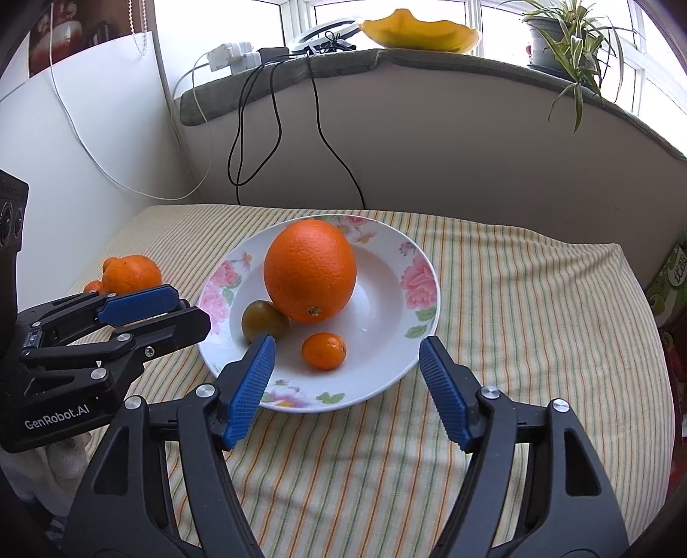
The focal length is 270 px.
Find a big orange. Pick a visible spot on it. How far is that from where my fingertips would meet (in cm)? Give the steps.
Where the fingertips would meet: at (347, 343), depth ≈ 12.9 cm
Big orange: at (311, 270), depth ≈ 15.8 cm
Ahead = object depth - fingertip depth = 15.8 - 12.9 = 2.9 cm
Right of the fingertips ≈ -2.1 cm
Down from the fingertips ≈ -3.7 cm
Straight-line distance = sqrt(ahead^2 + right^2 + down^2) = sqrt(2.9^2 + (-2.1)^2 + (-3.7)^2) = 5.1 cm
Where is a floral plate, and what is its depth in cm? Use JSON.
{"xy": [392, 308], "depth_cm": 18.8}
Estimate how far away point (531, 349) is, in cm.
15.9
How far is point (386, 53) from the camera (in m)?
0.270
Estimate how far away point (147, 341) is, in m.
0.085
